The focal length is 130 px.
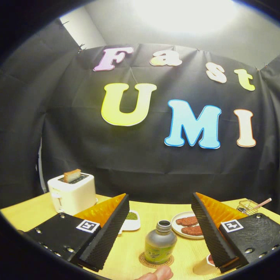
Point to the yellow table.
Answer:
(26, 215)

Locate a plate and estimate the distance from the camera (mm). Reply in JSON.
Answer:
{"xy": [178, 227], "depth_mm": 301}

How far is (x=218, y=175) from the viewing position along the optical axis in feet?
1.98

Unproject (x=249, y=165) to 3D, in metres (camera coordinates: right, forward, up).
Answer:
(0.709, 0.594, -0.190)

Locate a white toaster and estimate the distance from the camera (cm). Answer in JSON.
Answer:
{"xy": [72, 192], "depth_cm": 32.9}

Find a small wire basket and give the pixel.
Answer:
(247, 206)

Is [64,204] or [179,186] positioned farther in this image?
[179,186]

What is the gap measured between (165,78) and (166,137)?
1.442ft

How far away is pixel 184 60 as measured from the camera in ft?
2.42

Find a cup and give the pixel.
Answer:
(205, 266)

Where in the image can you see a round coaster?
(156, 266)

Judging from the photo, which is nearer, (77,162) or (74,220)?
(74,220)

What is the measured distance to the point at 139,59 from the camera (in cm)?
75.8

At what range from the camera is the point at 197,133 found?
640mm

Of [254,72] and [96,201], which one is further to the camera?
[254,72]

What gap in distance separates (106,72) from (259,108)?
1197 mm

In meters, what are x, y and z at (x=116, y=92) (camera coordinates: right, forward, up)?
(-0.150, 0.698, 0.316)

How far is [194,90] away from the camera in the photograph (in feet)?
2.24

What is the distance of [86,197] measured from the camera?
1.329 ft

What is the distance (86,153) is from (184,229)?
622 mm

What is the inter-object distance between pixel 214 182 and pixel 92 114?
836 mm

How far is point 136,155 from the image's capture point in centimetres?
64.8

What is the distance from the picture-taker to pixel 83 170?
0.66m
